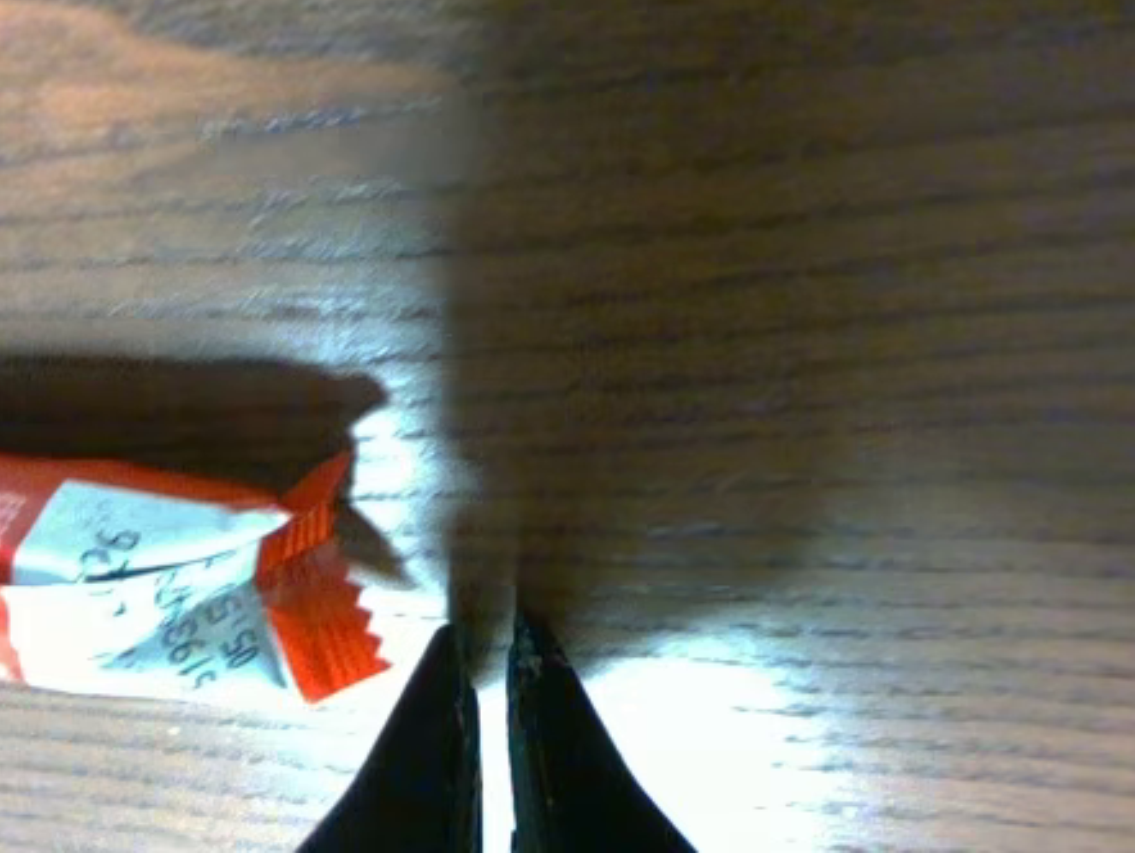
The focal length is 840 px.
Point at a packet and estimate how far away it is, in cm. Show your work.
Location: (98, 579)
Opposite edges: (18, 678), (26, 457)
Apparent size = sqrt((26 - 18)**2 + (678 - 457)**2) = 221 px
Real size ~ 2.4 cm
Depth = focal length * real size / apparent size = 840 * 2.4 / 221 = 9.1 cm
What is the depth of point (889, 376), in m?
0.078
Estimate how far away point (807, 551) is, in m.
0.085
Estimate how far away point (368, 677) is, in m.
0.095
